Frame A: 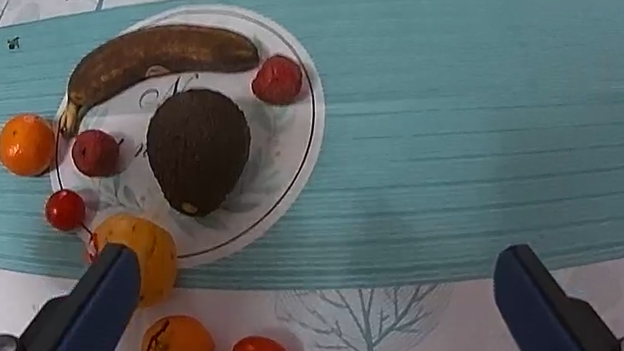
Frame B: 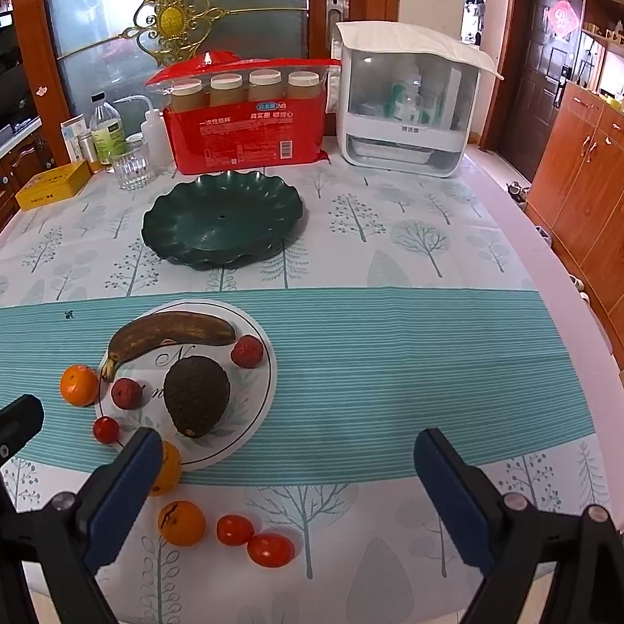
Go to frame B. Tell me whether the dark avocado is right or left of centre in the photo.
left
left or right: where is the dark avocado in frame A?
left
